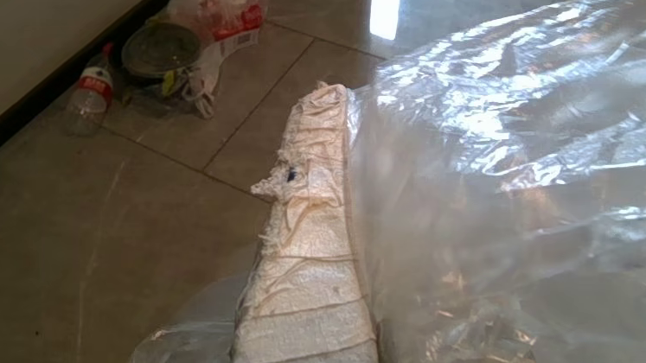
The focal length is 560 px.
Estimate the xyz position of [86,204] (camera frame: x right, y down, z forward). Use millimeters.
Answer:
(-391, 37, 911)

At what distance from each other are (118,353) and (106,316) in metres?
0.06

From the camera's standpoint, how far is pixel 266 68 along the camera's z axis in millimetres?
1111

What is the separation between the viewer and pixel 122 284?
82.1 centimetres

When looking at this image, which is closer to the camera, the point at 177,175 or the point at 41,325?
the point at 41,325

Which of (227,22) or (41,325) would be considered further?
(227,22)

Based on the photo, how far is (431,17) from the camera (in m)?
1.21

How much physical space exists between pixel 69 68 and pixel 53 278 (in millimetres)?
455

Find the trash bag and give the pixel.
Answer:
(570,155)

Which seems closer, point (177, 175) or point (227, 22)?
point (177, 175)

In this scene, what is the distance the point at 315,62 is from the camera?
1.12 meters

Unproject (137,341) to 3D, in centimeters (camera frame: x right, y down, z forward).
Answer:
(-25.4, 21.7, 76.8)

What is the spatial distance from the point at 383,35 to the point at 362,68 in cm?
11.4

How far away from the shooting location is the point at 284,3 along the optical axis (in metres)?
1.25

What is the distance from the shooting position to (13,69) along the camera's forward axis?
962mm

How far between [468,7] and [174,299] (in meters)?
0.88

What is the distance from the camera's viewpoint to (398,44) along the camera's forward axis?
115.3 centimetres

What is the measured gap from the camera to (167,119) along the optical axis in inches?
40.44
